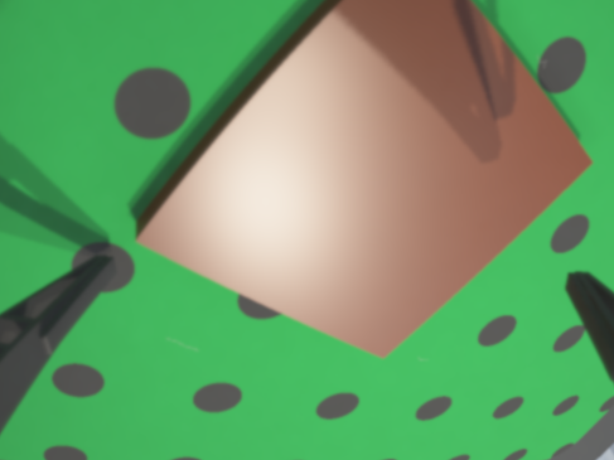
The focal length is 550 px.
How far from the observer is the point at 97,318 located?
0.139 metres

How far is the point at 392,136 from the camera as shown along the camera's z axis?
0.119 metres

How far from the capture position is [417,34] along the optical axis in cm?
10.6

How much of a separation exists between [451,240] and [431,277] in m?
0.013

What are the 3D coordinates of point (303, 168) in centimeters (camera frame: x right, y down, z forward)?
(-0.1, -1.3, 11.9)

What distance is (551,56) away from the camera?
124mm

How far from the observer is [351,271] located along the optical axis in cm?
14.1

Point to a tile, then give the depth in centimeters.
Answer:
[370, 159], 12.1 centimeters

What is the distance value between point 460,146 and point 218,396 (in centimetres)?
10.7

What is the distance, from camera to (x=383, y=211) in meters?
0.131

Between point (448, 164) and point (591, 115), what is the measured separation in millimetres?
51

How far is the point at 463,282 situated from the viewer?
0.508ft

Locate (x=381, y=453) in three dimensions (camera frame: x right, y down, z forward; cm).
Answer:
(3.0, 9.5, 22.0)

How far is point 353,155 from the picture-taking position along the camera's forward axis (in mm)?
120
